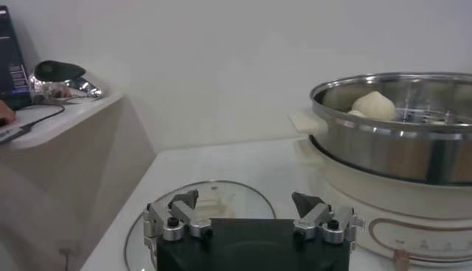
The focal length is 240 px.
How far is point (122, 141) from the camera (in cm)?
79.5
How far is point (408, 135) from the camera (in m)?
0.264
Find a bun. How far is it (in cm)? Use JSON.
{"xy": [374, 105], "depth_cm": 44.5}
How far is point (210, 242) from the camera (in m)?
0.138
